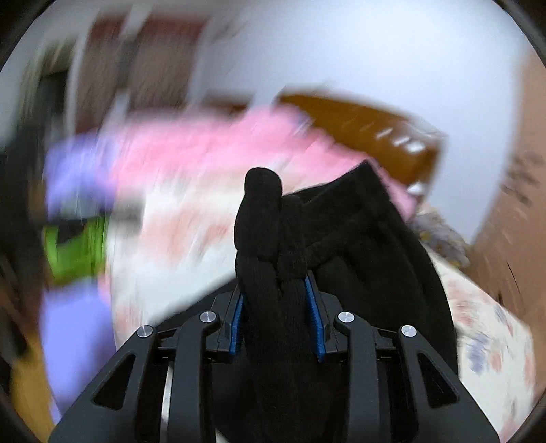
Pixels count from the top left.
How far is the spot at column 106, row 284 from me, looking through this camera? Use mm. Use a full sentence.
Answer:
In camera coordinates, the spot at column 106, row 284 has a depth of 233mm.
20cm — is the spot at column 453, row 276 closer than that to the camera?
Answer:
No.
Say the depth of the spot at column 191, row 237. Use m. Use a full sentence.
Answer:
The spot at column 191, row 237 is at a depth of 0.346m.
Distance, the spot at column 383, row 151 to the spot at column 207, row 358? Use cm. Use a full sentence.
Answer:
The 3D distance between the spot at column 383, row 151 and the spot at column 207, row 358 comes to 181.6cm.
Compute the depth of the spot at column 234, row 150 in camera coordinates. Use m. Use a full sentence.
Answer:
The distance between the lens and the spot at column 234, row 150 is 1.044m.
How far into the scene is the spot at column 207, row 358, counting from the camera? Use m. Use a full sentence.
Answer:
Along the camera's viewing axis, the spot at column 207, row 358 is 0.064m out.
